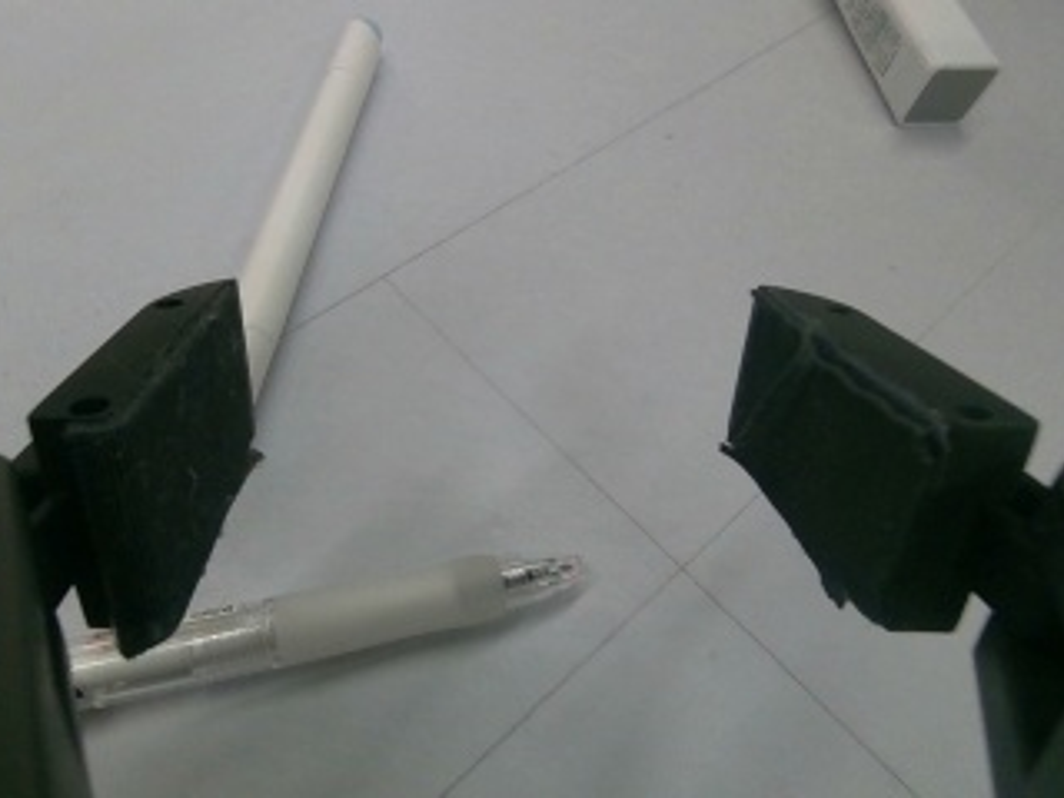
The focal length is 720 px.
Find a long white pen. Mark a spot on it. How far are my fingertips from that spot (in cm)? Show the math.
Where the fingertips would meet: pixel (477, 367), depth ≈ 10.8 cm
Long white pen: pixel (307, 201), depth ≈ 17.5 cm
Forward = object depth − fingertip depth = 17.5 − 10.8 = 6.7 cm
Right of the fingertips ≈ -3.8 cm
Down from the fingertips ≈ -4.3 cm
Straight-line distance = √(forward² + right² + down²) = √(6.7² + (-3.8)² + (-4.3)²) = 8.8 cm
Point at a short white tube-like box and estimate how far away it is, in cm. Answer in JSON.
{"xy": [912, 51], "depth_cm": 19.7}
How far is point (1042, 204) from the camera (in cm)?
18.8
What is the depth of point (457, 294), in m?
0.170
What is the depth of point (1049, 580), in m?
0.063
